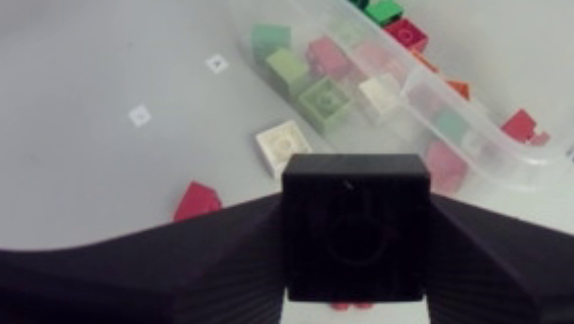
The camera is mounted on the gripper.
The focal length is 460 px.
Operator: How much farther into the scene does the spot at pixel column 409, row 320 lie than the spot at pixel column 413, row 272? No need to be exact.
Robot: 201 millimetres
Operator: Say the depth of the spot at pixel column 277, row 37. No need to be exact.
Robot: 299 millimetres
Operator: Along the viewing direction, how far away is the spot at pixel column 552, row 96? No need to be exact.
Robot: 311 millimetres
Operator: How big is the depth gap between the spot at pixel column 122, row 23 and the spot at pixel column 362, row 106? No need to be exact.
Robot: 176 millimetres
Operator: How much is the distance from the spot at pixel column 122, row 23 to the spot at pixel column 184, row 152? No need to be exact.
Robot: 170 millimetres
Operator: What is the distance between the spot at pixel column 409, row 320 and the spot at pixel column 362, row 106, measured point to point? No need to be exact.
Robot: 154 millimetres
